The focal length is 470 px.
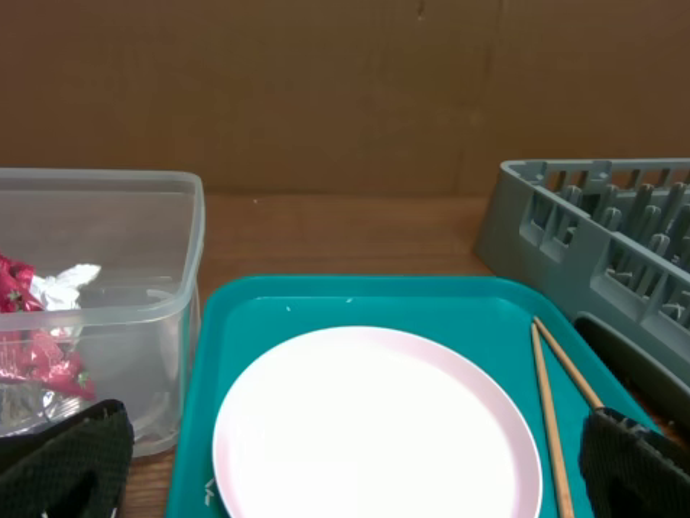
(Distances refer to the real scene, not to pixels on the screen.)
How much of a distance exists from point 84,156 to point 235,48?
0.22 meters

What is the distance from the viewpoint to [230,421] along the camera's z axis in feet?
0.89

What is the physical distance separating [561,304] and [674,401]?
0.11 metres

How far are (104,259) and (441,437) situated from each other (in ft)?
0.96

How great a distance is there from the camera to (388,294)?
1.395 ft

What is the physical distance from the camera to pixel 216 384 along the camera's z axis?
0.32m

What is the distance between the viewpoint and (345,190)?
0.63m

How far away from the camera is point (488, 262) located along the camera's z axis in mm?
505

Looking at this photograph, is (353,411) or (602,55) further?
(602,55)

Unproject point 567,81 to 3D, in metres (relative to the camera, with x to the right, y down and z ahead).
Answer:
(0.292, -0.232, 0.604)

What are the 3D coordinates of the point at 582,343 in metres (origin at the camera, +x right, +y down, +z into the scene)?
(0.194, 0.069, 0.376)

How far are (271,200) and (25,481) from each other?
0.54 meters

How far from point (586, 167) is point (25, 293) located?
54.5 cm

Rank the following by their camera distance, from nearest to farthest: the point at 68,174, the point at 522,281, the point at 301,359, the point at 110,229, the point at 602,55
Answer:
the point at 301,359 < the point at 68,174 < the point at 110,229 < the point at 522,281 < the point at 602,55

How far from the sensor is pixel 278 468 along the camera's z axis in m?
0.26

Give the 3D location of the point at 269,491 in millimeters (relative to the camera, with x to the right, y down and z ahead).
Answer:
(-40, 123, 249)

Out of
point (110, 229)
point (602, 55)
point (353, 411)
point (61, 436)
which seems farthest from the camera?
point (602, 55)

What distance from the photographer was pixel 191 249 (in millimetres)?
267

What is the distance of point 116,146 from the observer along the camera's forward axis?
1.809 ft

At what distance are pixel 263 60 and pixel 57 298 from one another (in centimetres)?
34.5

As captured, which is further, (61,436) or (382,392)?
(382,392)

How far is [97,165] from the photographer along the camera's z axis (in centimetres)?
55.9

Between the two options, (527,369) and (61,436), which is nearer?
(61,436)
